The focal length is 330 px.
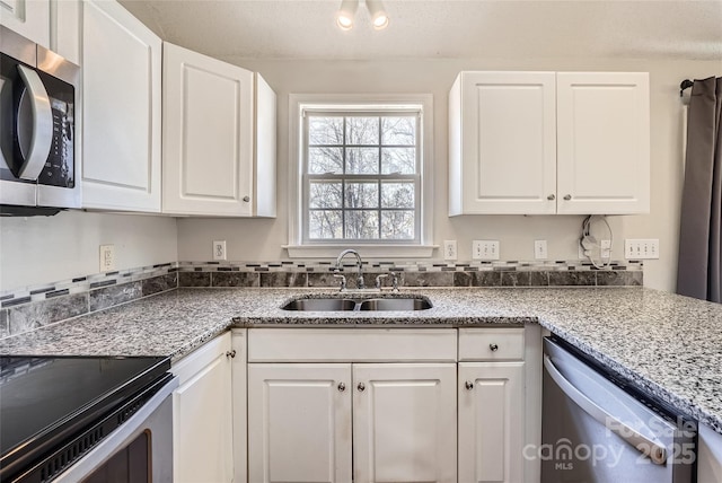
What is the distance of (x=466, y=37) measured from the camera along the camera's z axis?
1.97 metres

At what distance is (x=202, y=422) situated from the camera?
1192 mm

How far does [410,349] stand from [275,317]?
0.58 metres

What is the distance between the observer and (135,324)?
126cm

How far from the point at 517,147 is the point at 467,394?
1243mm

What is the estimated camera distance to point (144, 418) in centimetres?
82

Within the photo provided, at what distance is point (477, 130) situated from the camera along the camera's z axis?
1756 mm

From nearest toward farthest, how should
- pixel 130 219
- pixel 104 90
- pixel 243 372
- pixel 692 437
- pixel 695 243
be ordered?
pixel 692 437, pixel 104 90, pixel 243 372, pixel 130 219, pixel 695 243

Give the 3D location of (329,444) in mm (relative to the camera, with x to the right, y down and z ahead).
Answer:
(-130, 846, 1398)

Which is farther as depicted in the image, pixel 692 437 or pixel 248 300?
pixel 248 300

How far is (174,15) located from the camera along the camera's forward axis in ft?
6.14

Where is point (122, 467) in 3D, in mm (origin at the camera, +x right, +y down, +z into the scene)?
(-550, 521, 771)

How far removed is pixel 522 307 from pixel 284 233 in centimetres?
139

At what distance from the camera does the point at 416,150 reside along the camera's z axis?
214 centimetres

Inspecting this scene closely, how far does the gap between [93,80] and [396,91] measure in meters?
1.54

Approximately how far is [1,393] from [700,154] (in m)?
3.13

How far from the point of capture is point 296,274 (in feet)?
6.76

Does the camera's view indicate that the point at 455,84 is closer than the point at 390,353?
No

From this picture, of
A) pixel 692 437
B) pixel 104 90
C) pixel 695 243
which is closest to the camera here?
pixel 692 437

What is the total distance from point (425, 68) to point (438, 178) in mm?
691

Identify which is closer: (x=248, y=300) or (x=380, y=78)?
(x=248, y=300)

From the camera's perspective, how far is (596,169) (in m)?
1.76

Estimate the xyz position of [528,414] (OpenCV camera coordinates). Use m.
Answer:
(0.70, 0.72, 1.40)
